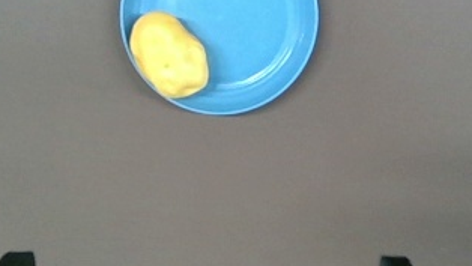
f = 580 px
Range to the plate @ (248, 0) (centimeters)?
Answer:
59.9
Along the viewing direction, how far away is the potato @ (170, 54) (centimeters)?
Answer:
55.8
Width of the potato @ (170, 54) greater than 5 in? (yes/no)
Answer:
no
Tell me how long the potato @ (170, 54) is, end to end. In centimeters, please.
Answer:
9.2
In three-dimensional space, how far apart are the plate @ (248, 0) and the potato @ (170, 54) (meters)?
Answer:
0.102
